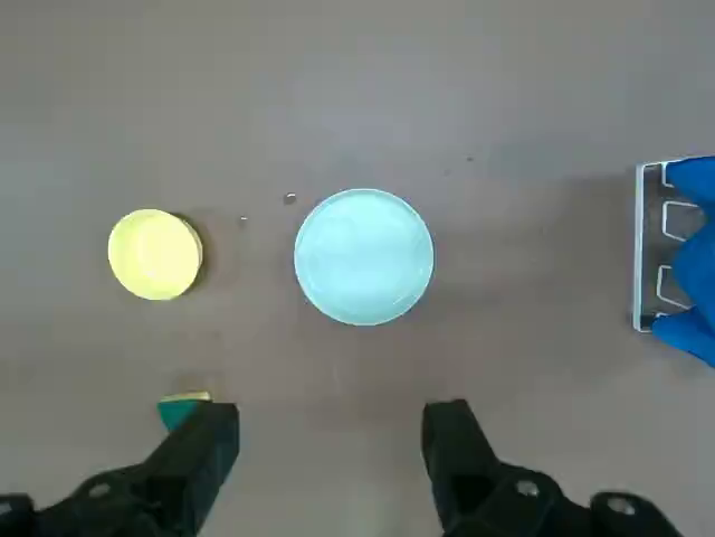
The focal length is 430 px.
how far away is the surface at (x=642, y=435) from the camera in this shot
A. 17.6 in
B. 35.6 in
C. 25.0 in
C. 25.0 in
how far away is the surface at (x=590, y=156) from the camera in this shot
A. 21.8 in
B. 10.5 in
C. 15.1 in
A. 21.8 in
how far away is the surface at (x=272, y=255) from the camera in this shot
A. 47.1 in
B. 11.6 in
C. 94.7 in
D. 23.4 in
D. 23.4 in
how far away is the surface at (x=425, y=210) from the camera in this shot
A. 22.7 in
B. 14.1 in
A. 22.7 in
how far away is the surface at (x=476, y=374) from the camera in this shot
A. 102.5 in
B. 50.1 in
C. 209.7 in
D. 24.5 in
D. 24.5 in
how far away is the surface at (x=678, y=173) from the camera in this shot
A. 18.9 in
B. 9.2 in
A. 18.9 in
